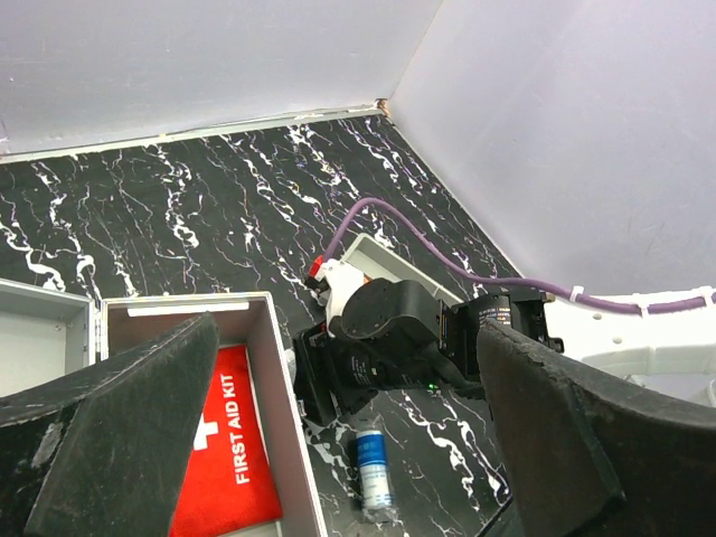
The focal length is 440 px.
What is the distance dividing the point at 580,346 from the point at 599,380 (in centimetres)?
26.5

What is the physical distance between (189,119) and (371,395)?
54.3 centimetres

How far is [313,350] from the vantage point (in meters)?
0.439

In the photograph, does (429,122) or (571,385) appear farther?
(429,122)

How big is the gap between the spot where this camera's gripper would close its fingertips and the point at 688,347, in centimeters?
28.9

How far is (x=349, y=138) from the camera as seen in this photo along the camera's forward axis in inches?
34.53

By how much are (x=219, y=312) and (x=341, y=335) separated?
0.416ft

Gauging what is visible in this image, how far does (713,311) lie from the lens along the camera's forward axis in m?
0.309

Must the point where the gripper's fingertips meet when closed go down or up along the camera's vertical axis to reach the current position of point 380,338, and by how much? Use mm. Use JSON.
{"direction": "down", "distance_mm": 34}

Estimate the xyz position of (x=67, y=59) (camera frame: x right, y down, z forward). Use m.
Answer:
(-0.354, -0.265, 0.543)

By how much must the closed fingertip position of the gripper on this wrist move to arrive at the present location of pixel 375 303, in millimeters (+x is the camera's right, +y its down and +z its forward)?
(22, 7, 205)

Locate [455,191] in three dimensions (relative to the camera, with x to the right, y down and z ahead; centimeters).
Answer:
(22.1, -16.6, 91.6)

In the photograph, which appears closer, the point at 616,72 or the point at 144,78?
the point at 144,78

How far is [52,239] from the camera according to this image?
0.527 meters

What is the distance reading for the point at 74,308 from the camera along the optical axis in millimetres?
380

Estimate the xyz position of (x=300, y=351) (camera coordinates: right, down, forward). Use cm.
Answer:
(-5.0, 8.0, 44.1)

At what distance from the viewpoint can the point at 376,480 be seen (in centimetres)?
48.1

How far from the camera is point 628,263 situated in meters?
0.732

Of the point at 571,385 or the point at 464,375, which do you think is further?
the point at 464,375

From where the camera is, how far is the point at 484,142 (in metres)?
0.867

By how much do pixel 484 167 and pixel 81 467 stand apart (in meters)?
0.902

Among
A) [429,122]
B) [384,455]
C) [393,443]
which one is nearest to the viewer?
[384,455]

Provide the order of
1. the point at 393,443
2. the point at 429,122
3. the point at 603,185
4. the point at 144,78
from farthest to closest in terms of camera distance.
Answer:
the point at 429,122, the point at 603,185, the point at 144,78, the point at 393,443

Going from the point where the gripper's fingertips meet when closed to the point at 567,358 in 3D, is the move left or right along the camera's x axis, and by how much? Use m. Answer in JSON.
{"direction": "right", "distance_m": 0.055}

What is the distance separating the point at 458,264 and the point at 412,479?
0.388 m

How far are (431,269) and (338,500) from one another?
0.404 meters

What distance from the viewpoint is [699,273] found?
664 mm
